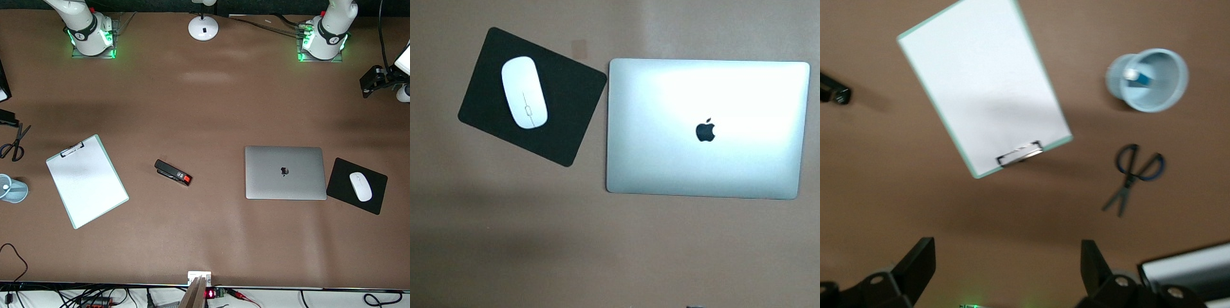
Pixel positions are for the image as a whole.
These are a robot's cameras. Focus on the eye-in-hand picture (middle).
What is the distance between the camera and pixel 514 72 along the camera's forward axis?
0.570 m

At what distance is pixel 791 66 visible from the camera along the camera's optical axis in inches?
22.38

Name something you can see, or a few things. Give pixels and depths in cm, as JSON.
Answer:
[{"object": "silver-grey laptop", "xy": [706, 127], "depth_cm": 58.0}]

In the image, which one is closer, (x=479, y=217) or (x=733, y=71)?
(x=733, y=71)

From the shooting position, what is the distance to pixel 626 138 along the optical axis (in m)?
0.587

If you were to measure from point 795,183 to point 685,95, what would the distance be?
221 mm

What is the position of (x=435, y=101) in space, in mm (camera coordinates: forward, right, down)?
(601, -297, -87)

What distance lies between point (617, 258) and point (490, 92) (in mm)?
342

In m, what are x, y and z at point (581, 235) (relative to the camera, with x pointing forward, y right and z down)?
(0.608, -0.056, 0.136)

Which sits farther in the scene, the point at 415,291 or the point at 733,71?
the point at 415,291

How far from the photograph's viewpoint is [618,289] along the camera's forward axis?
0.612 metres

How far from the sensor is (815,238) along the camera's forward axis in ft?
1.938

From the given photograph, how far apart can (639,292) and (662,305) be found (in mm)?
46

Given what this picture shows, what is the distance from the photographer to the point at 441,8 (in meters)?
0.588

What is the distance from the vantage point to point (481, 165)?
0.606 metres

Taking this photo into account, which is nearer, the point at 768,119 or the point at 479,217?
the point at 768,119

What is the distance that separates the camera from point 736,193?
23.10 inches

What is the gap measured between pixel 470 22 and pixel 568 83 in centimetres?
18.4
